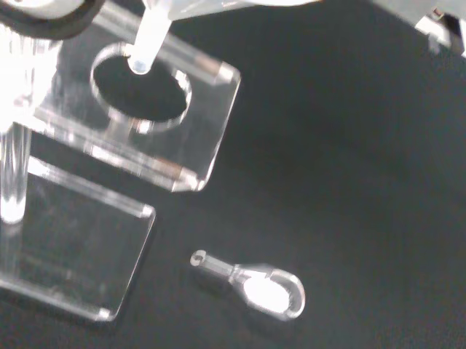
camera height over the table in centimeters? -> About 34.7 centimetres.
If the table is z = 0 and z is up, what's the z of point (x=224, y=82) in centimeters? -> About 18.6 centimetres.
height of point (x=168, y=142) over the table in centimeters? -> About 18.4 centimetres.
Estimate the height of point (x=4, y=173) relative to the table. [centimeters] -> About 6.1 centimetres.
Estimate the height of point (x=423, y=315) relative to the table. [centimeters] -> About 0.0 centimetres.
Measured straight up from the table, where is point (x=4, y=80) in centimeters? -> About 18.1 centimetres.
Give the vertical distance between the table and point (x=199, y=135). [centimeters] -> About 18.5 centimetres.
